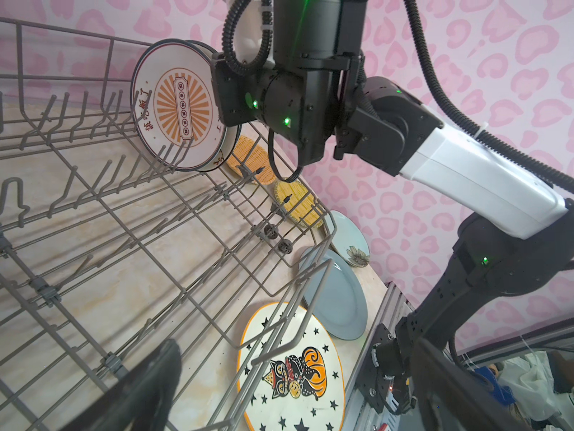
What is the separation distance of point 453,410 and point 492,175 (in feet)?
0.780

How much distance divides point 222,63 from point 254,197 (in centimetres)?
38.8

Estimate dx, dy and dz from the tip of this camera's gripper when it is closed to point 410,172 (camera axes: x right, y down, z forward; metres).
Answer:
(0.117, -0.089, 0.133)

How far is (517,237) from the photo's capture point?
0.890ft

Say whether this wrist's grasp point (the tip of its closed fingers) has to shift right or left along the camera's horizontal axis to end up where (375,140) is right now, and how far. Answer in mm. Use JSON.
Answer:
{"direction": "right", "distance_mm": 73}

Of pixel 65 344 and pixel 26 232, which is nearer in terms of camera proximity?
pixel 65 344

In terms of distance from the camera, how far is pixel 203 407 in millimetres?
321

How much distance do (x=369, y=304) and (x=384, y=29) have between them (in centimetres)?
72.5

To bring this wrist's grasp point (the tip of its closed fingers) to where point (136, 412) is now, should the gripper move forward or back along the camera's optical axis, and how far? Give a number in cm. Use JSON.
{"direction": "back", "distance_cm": 2.3}

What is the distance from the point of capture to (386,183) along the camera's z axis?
767mm

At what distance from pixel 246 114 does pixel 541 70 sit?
2.308 ft

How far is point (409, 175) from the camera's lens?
22.9 centimetres

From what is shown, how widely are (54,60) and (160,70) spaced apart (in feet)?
0.570

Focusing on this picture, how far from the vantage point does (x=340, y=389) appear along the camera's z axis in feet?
1.424

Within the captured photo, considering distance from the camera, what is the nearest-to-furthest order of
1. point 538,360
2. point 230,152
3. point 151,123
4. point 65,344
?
point 65,344
point 230,152
point 151,123
point 538,360

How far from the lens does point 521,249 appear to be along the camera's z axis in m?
0.267

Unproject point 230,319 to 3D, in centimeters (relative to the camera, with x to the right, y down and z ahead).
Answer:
(-9.4, 16.4, 40.8)

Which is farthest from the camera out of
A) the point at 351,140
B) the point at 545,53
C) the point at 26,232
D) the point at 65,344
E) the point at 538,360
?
the point at 538,360

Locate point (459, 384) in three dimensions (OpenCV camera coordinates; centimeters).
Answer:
(4.9, 4.5, 6.7)

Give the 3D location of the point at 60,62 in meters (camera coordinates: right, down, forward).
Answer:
(-0.396, -0.252, 0.433)

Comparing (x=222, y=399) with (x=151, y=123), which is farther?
(x=151, y=123)

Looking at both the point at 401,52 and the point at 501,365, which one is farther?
the point at 501,365

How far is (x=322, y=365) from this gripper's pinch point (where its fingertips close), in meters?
0.419

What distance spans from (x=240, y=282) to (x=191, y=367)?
0.152 meters

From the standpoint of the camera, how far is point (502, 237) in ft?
0.949

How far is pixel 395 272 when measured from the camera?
0.811 m

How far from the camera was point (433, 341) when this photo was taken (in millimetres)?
420
